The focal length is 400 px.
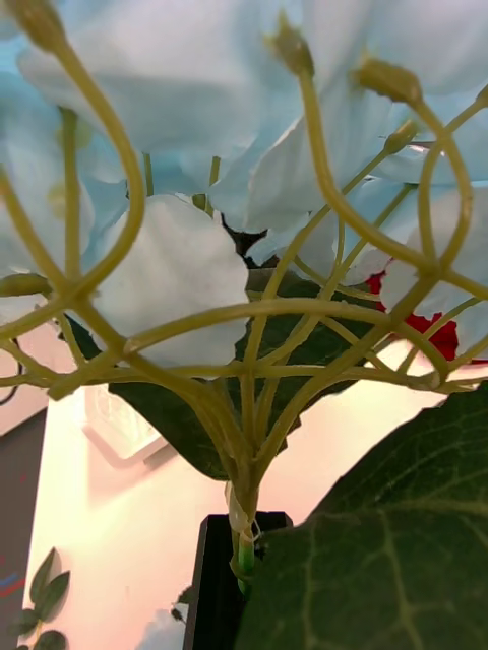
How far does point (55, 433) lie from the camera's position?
83.5 cm

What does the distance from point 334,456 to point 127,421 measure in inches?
15.81

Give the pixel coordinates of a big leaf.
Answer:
(386, 548)

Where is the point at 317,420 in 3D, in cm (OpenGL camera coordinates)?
(10.5, -12.7, -53.4)

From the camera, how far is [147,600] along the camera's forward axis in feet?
1.471

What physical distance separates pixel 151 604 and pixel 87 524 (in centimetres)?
19.2

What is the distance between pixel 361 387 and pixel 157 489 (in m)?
0.325

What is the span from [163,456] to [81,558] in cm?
17.1

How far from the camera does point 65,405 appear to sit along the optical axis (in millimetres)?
910

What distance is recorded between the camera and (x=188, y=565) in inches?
18.07

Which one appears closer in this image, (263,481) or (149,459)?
(263,481)

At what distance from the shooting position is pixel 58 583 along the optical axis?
522 mm

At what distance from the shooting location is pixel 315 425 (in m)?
0.530

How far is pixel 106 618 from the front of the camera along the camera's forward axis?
0.456m

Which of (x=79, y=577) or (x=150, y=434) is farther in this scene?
(x=150, y=434)

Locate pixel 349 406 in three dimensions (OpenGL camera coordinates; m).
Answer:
(0.145, -0.106, -0.527)

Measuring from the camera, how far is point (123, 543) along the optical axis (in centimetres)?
52.7

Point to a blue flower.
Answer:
(203,203)
